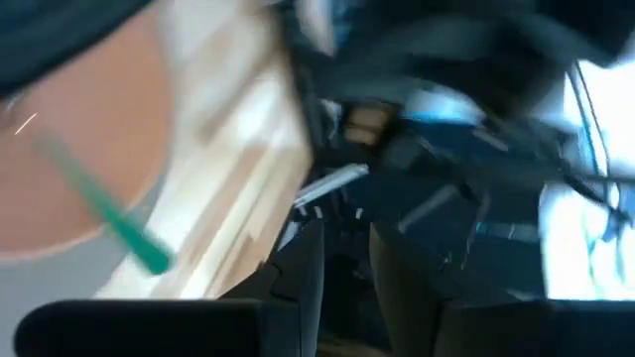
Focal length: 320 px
Checking: how far is the spot at (150, 198) from the spot at (610, 40)? (Unit: millimeters) Answer: 342 mm
Checking: how far is the spot at (288, 174) from the spot at (163, 231)? (Unit: millimeters) Answer: 257 mm
Checking: how far is the spot at (92, 160) from the spot at (83, 104)? (Unit: millimeters) Answer: 33 mm
Is the spot at (92, 160) nearer than 100 mm to the camera or not? Write 1 for yes and 0 for no. Answer: 0
